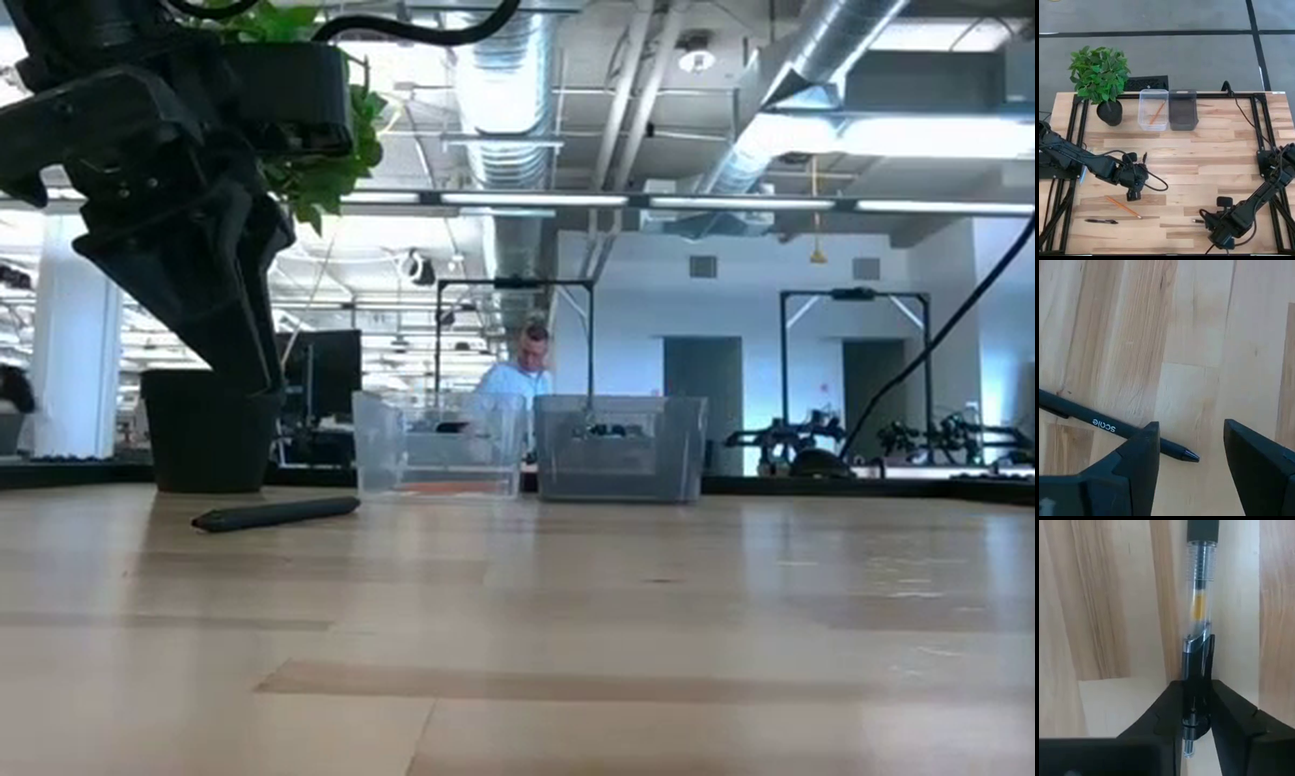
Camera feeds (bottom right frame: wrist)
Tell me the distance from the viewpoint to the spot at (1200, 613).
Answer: 9 centimetres
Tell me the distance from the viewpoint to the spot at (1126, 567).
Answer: 9 centimetres
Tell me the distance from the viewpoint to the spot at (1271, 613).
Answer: 10 centimetres
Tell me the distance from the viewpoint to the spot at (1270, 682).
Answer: 10 centimetres
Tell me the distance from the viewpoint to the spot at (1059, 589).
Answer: 10 centimetres
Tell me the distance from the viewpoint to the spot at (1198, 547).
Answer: 9 centimetres
